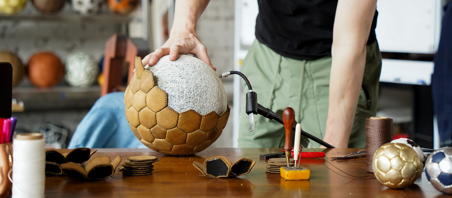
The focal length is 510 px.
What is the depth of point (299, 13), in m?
1.443
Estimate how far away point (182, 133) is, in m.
1.051
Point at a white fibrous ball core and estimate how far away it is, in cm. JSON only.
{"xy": [190, 85], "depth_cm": 104.4}
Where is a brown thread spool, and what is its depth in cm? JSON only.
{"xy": [376, 136], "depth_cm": 97.1}
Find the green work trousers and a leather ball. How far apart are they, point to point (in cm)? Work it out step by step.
Green work trousers: at (302, 96), depth ≈ 150.0 cm
Leather ball: at (167, 119), depth ≈ 103.1 cm
Gap in the image plane ≈ 34.9 cm
Depth gap = 150.0 - 103.1 = 46.9 cm
Distance = √(gap in the image plane² + depth gap²) = √(34.9² + 46.9²) = 58.5 cm
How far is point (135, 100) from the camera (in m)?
1.046
